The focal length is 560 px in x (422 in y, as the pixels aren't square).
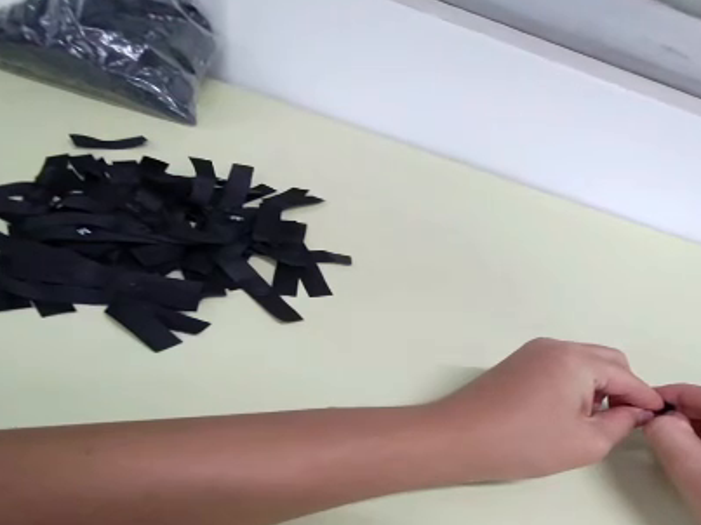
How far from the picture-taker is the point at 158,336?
0.320 metres

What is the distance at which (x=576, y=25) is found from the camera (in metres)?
0.564

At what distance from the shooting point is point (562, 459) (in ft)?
0.732

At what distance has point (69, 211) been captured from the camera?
1.265 ft

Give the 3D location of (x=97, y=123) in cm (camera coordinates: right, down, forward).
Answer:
(-17.9, -13.4, 50.4)

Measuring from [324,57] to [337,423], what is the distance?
476mm

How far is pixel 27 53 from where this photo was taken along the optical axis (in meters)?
0.528

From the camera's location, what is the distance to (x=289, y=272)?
38.3cm

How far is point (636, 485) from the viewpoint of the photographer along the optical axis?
26.0 cm

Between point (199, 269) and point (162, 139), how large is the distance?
196 mm

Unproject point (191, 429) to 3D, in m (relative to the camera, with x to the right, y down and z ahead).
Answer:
(-0.051, 0.075, 0.196)

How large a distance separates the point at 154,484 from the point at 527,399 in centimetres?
14.2

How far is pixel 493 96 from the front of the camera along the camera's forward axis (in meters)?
0.527

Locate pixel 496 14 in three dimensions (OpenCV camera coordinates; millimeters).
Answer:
(152, -330, 589)

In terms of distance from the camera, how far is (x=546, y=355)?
245 mm
